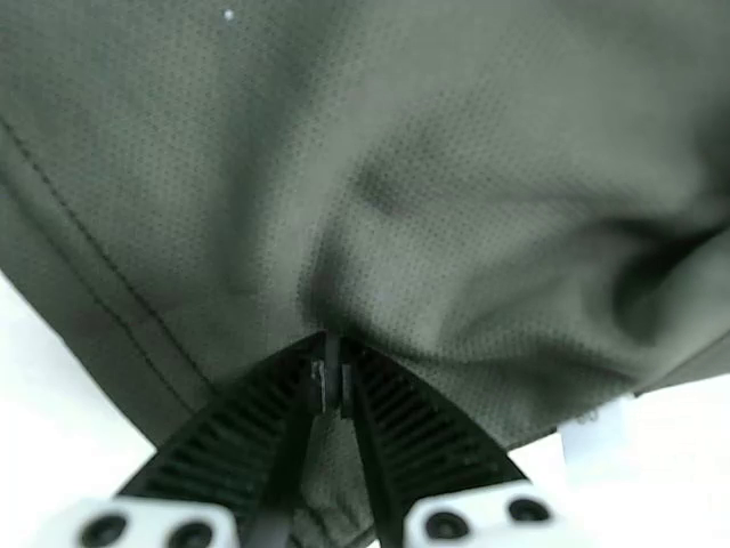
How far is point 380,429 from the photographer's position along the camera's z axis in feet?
0.301

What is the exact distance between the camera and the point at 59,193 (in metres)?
0.107

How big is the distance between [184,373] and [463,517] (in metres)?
0.080

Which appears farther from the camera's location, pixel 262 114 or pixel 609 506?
pixel 609 506

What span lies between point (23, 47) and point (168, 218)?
0.040 m

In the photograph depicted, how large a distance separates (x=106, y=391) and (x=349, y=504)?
7.0 centimetres

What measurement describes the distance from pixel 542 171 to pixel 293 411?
0.071 meters

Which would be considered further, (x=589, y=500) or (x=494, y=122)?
(x=589, y=500)

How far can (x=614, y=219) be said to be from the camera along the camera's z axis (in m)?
0.123

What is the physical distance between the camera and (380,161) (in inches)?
4.22

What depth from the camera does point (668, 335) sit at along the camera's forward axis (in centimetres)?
12.5

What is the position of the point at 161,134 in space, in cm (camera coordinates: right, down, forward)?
(-4.1, -2.8, 10.4)

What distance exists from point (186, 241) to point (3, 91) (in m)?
0.044

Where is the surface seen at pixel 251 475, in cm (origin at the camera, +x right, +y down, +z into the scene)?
(-1.8, 3.2, 8.1)

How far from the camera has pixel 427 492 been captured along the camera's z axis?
78mm

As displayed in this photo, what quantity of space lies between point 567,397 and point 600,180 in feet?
0.180

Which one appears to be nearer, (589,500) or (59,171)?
(59,171)

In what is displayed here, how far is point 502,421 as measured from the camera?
0.440ft

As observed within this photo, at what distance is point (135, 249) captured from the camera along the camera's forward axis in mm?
112

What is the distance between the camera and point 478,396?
13.4 centimetres

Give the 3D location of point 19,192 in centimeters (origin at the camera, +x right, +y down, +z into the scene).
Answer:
(-7.1, -1.7, 10.7)
